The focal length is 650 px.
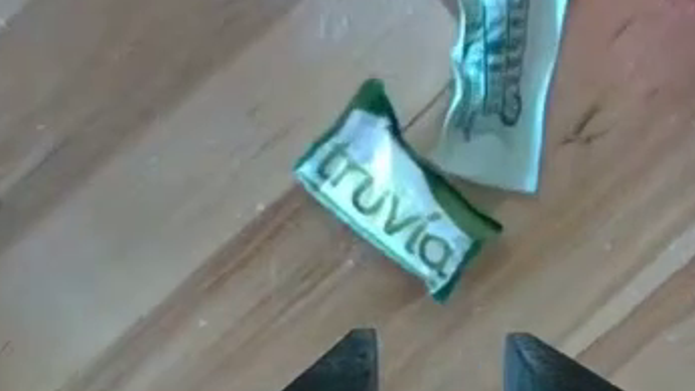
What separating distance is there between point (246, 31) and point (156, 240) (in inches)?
2.14

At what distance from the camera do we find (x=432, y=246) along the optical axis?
0.158 metres

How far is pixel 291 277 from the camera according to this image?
0.543ft

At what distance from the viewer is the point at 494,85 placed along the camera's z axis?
160mm

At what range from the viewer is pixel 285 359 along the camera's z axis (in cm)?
16.8

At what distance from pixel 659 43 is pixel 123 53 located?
0.133 meters

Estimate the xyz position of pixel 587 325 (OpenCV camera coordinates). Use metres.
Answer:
(0.067, 0.036, 0.176)

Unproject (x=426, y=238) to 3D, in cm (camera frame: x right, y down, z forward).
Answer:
(1.9, 1.1, 15.8)

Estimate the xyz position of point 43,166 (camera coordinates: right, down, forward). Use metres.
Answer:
(-0.070, -0.006, 0.157)

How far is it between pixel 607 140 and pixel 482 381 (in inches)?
2.89

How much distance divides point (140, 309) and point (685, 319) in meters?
0.150

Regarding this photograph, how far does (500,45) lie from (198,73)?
0.237ft

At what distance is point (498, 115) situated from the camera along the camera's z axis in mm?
163

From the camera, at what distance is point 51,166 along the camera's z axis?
0.157 m

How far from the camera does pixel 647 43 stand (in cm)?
16.9

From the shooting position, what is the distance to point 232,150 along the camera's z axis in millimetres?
160

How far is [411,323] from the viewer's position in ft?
0.559
